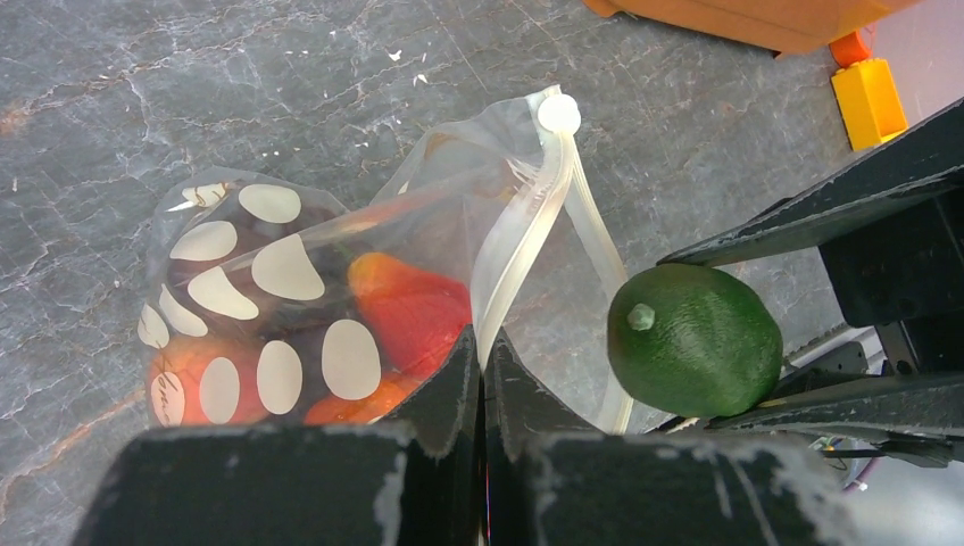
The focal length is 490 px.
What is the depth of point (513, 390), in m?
0.094
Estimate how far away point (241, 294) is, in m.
0.232
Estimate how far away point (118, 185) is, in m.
0.288
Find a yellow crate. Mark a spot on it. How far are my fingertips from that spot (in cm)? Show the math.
Where the fingertips would meet: at (483, 336), depth: about 14.9 cm
Yellow crate: at (865, 88), depth: about 57.6 cm
Forward = object depth - fingertip depth = 57.6 - 14.9 = 42.7 cm
Right of the fingertips: about 44.7 cm
Down from the fingertips: about -24.0 cm
Total distance = sqrt(forward^2 + right^2 + down^2) = sqrt(42.7^2 + 44.7^2 + (-24.0)^2) = 66.3 cm
